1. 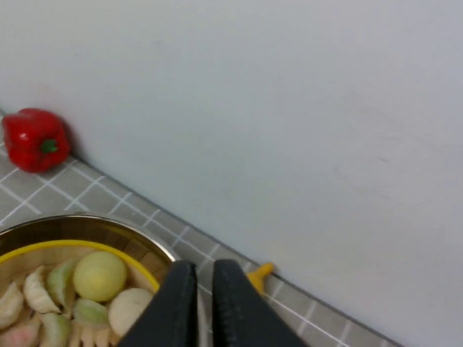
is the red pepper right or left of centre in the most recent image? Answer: left
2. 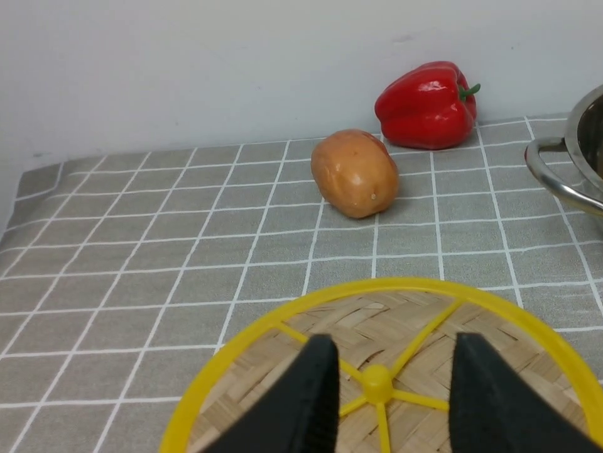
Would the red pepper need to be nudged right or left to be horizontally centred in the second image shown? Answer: left
